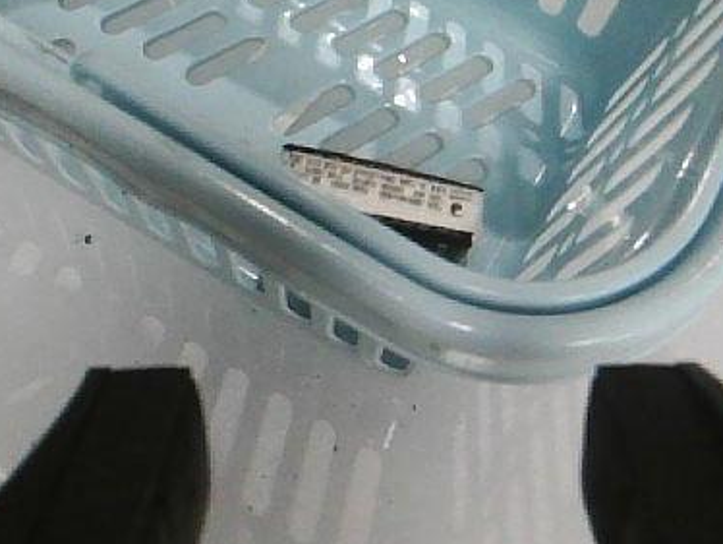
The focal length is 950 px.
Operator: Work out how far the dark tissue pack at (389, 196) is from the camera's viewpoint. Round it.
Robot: The dark tissue pack at (389, 196) lies at roughly 33 centimetres from the camera.
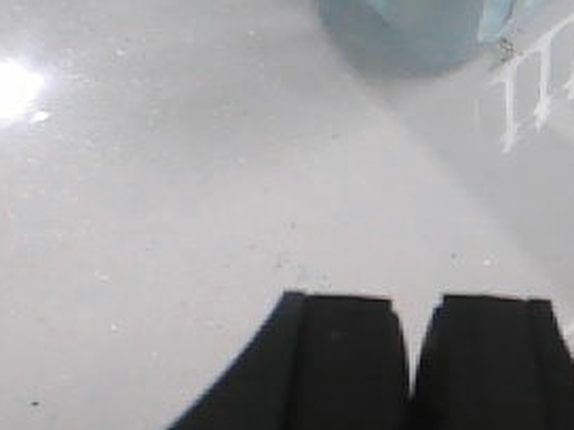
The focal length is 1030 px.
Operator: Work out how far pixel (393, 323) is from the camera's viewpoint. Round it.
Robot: Pixel (393, 323) lies at roughly 11 centimetres from the camera.
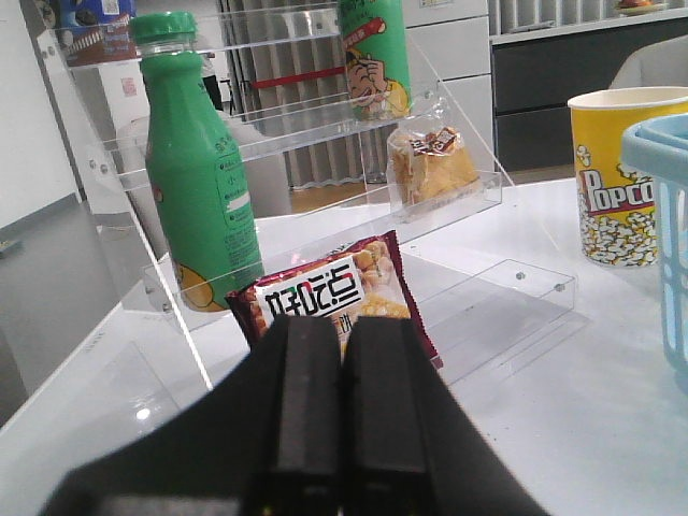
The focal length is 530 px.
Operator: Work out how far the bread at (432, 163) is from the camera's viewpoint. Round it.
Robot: The bread at (432, 163) lies at roughly 50 centimetres from the camera.
